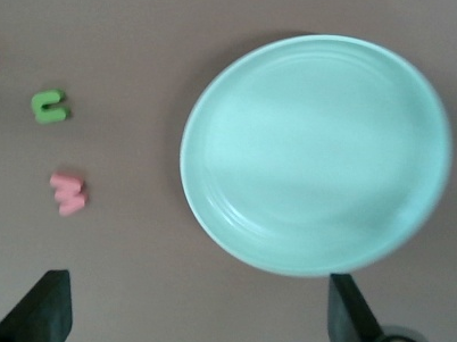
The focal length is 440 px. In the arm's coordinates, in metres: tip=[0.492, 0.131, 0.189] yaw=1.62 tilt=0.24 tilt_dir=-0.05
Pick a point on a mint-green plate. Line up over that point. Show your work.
Mint-green plate: at (316, 143)
Spot straight below the gripper: (220, 120)
Error right in the image ≈ 0.074 m
Error up in the image ≈ -0.022 m
Image right, in the arm's axes = (cos(yaw), sin(yaw)) = (cos(1.62), sin(1.62)) = (-0.049, 0.999)
Image up, in the arm's axes = (-sin(yaw), cos(yaw)) = (-0.999, -0.049)
Move = error right · image right + error up · image up = 0.074 · (-0.049, 0.999) + (-0.022) · (-0.999, -0.049) = (0.018, 0.075) m
New position = tip + move = (0.492, 0.131) + (0.018, 0.075) = (0.510, 0.206) m
Distance to move = √(0.018² + 0.075²) = 0.077 m
Lined up before the move (within 0.02 m)? 0.077 ≥ 0.02, so no
